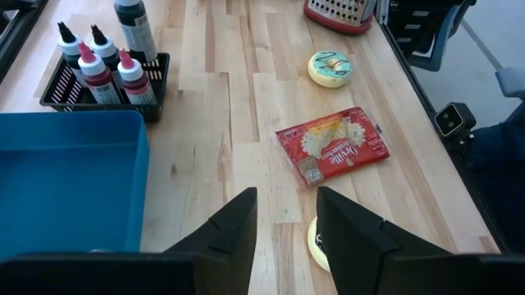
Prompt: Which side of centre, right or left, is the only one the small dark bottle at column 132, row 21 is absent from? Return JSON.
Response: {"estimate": "right"}

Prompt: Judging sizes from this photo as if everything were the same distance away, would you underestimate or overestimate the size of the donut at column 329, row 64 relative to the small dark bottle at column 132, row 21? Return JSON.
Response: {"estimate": "underestimate"}

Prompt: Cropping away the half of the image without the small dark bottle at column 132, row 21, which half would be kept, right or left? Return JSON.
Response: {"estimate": "left"}

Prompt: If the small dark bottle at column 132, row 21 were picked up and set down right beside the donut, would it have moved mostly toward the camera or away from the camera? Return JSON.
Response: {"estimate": "away from the camera"}

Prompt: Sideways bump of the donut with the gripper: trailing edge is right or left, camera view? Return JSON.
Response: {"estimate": "left"}

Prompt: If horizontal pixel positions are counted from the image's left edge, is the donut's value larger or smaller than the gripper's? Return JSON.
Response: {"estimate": "larger"}

